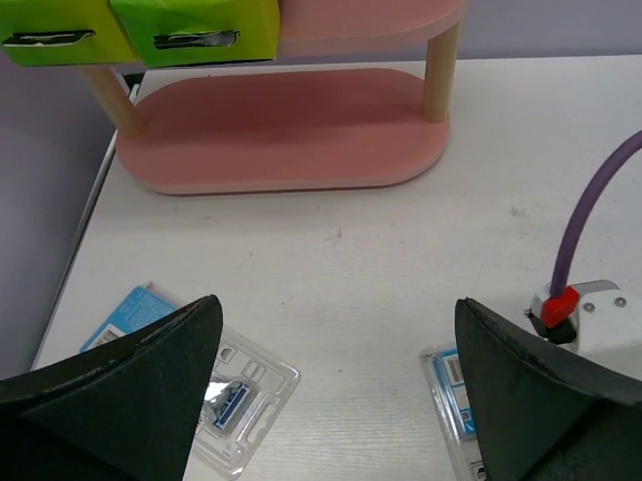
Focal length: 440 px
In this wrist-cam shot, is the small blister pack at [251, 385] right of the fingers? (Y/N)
N.

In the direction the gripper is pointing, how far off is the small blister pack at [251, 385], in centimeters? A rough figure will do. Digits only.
8

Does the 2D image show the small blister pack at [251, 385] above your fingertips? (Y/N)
N.

